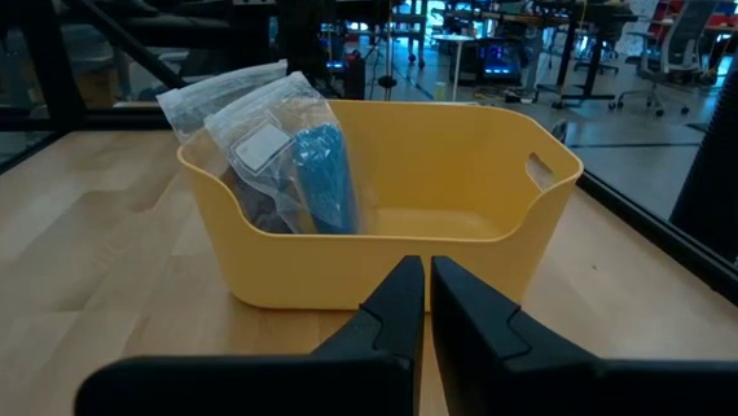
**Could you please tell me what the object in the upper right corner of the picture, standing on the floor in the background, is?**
It is an office chair with wheels.

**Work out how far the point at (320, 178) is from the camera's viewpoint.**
Somewhere near 32.7 cm.

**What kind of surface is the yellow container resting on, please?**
A light wooden tabletop

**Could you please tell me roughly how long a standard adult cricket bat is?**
A standard adult cricket bat is a little under one metre long.

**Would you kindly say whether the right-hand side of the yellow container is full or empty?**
The right-hand side of the yellow container is empty.

